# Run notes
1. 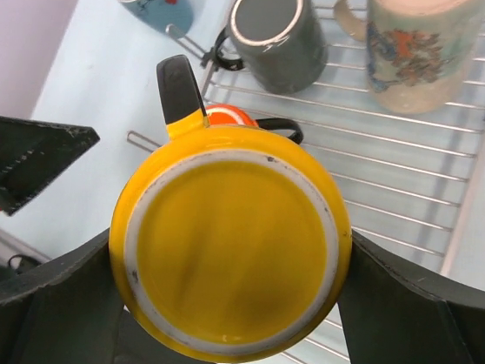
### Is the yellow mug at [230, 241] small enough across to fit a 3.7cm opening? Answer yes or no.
no

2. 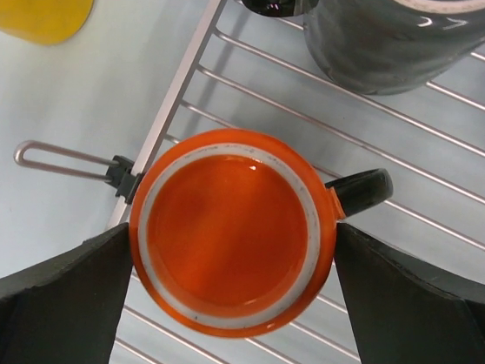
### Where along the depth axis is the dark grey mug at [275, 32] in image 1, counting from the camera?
30.8cm

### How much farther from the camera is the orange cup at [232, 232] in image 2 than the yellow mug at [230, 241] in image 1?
2.2cm

